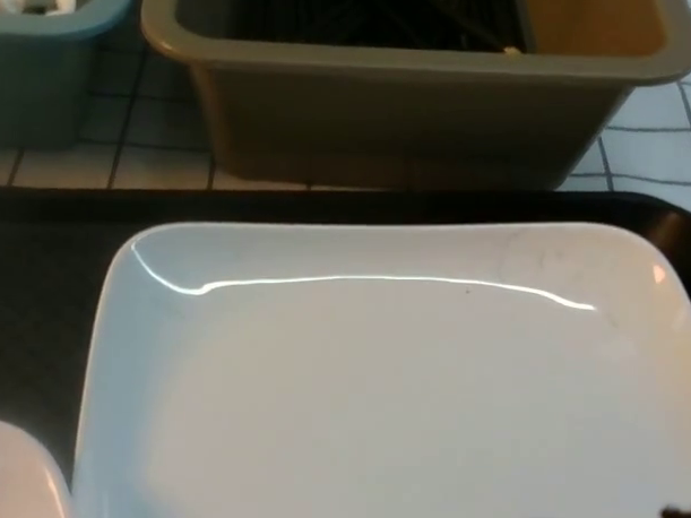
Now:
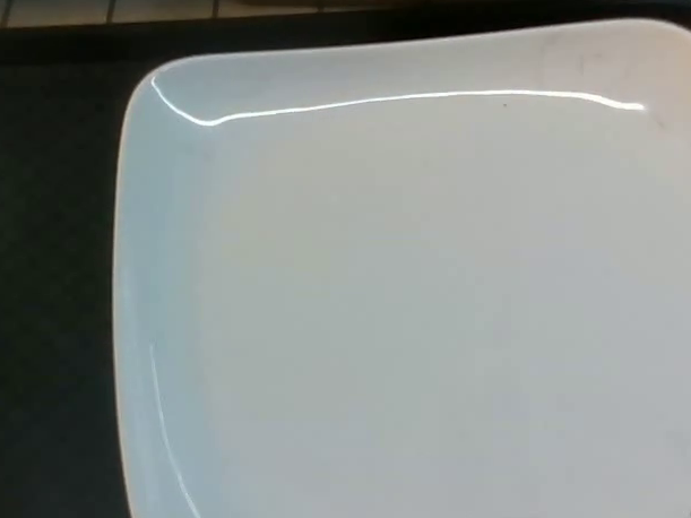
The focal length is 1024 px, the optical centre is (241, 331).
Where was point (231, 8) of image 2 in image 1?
[225, 181]
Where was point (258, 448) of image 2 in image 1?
out of view
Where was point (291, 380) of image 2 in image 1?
out of view
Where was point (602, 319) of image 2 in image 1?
[566, 499]
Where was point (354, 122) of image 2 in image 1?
[336, 294]
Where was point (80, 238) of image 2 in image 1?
[69, 390]
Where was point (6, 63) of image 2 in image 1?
[9, 219]
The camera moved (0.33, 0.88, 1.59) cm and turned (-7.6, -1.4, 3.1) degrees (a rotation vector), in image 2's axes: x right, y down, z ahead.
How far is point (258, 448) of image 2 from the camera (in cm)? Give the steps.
In image 1: out of view, so can't triangulate
Depth by eye ~ 34.8 cm
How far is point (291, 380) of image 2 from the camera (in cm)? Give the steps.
In image 1: out of view, so can't triangulate
Depth by eye ~ 36.4 cm
